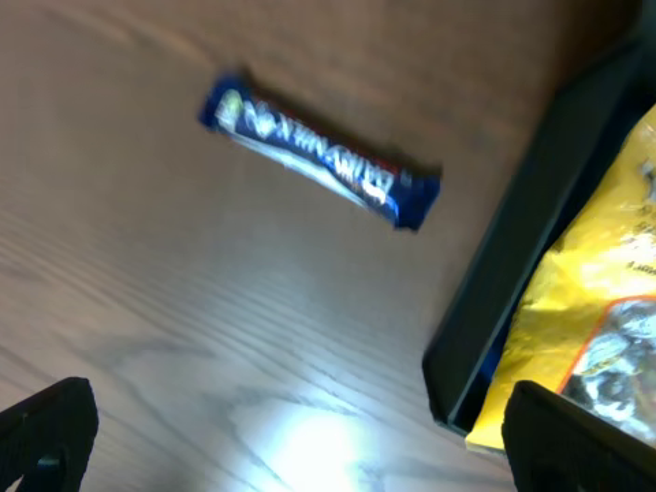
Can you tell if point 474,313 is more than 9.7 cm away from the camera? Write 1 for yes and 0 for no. 1
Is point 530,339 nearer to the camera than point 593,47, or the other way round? point 530,339
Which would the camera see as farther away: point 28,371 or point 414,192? point 28,371
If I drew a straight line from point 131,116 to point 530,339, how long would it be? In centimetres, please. 27.0 cm
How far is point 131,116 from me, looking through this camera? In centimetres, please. 28.9 cm
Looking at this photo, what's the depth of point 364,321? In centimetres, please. 28.2 cm
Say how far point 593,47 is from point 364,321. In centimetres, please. 20.3 cm
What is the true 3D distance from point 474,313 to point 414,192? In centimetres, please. 7.3 cm
